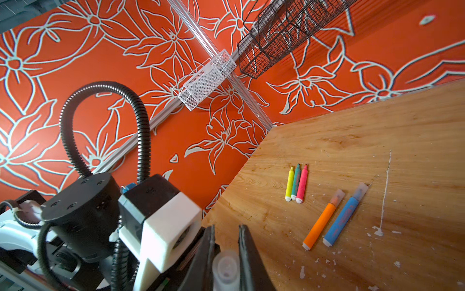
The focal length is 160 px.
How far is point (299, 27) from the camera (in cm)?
49.7
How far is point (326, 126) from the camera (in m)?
0.551
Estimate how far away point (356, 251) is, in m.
0.260
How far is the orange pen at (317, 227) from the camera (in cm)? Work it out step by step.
True span ≈ 13.5 cm
Endpoints: (304, 248), (341, 190)
Apparent span = √((341 − 304)² + (248 − 190)²) = 69 px
Distance = focal length × true span / apparent span = 160 × 13.5 / 69 = 31.3 cm
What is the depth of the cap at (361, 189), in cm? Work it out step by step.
True span ≈ 3.4 cm
Endpoints: (355, 198), (365, 184)
Apparent span = √((365 − 355)² + (198 − 184)²) = 17 px
Distance = focal length × true span / apparent span = 160 × 3.4 / 17 = 32.0 cm
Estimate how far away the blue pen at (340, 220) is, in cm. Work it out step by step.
True span ≈ 13.5 cm
Endpoints: (325, 245), (364, 183)
Apparent span = √((364 − 325)² + (245 − 183)²) = 73 px
Distance = focal length × true span / apparent span = 160 × 13.5 / 73 = 29.6 cm
